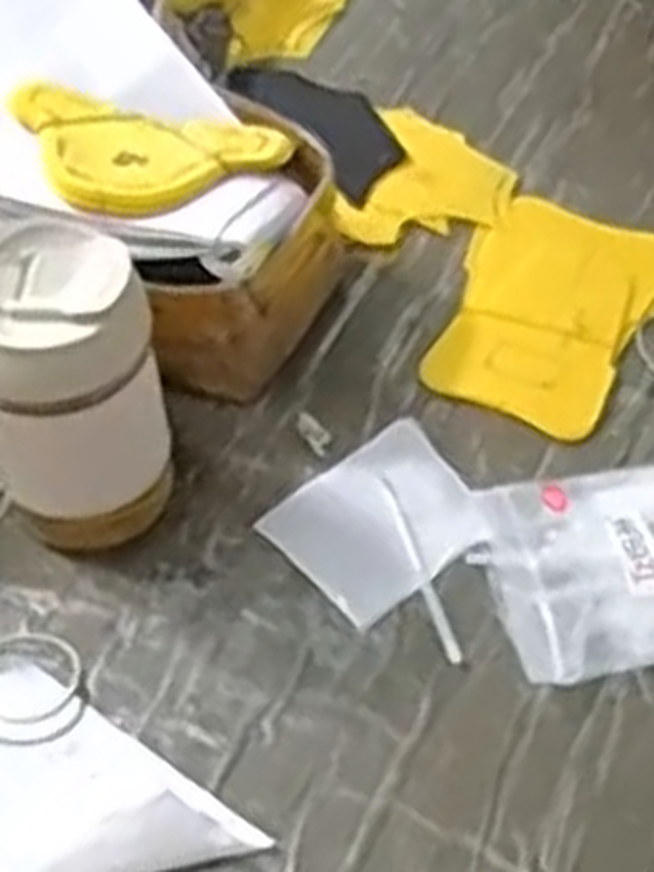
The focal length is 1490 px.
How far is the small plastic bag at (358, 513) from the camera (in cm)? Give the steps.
Endpoints: (303, 574), (450, 464)
Actual size ≈ 9.2 cm
Apparent size = √((450 - 303)² + (574 - 464)²) = 184 px
Depth = focal length × actual size / apparent size = 1490 × 9.2 / 184 = 74.5 cm
